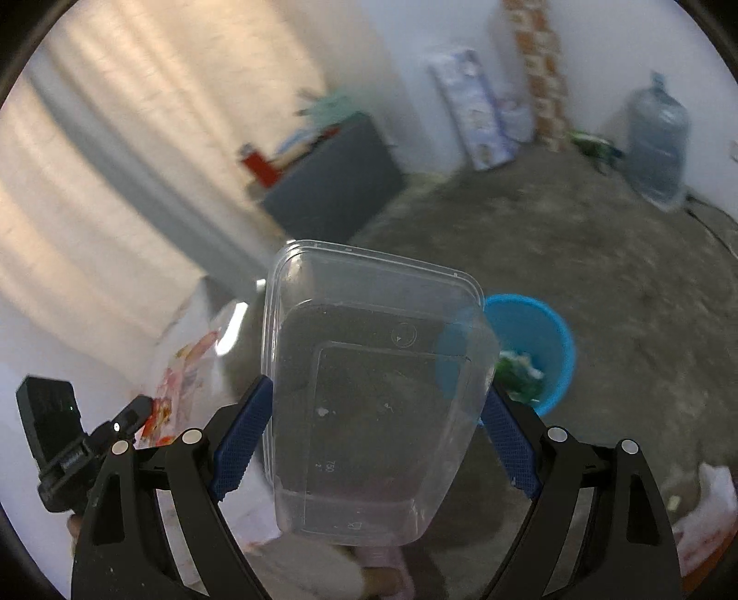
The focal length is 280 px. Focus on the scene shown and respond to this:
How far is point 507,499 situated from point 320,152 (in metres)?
1.137

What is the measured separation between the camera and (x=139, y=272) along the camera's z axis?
33.71 inches

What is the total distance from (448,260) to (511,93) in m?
0.822

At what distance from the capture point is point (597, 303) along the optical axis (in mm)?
575

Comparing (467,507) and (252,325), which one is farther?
(252,325)

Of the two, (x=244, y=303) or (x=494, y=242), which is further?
(x=244, y=303)

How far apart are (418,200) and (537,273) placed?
575mm

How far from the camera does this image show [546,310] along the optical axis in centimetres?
44.4

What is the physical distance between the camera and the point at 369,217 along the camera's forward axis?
1.129 metres

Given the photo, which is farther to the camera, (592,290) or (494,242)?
(494,242)

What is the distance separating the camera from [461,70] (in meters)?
0.709

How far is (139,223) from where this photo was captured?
2.606ft

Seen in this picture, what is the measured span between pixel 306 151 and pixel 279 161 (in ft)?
0.333

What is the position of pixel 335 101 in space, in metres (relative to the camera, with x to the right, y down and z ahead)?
(-0.150, -0.742, 0.842)

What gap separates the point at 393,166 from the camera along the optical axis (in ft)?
3.493

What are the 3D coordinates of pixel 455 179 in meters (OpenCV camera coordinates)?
(0.328, -0.509, 1.056)

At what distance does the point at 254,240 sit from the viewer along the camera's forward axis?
1060 millimetres
